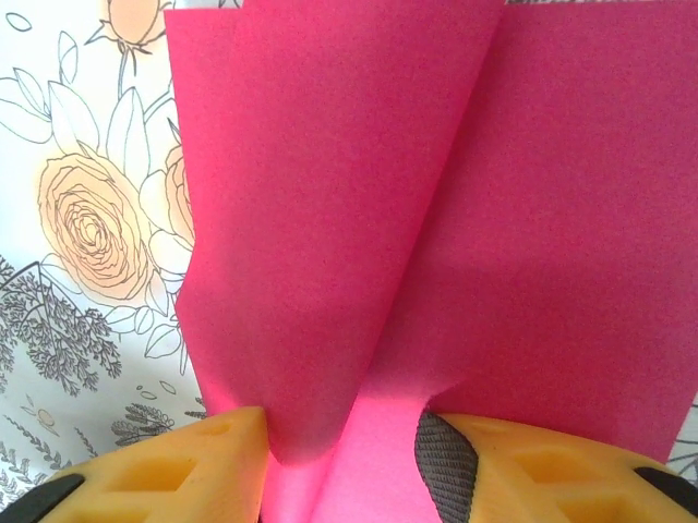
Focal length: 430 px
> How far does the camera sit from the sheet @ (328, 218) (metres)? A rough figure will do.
0.07 metres
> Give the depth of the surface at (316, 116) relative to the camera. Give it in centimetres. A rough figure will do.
7 centimetres
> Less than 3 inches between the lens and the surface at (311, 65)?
Yep
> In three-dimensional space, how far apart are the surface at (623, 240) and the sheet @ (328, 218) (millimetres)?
45 millimetres
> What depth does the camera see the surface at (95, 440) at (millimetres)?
145 millimetres
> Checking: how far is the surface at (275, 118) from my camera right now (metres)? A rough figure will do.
0.07 metres
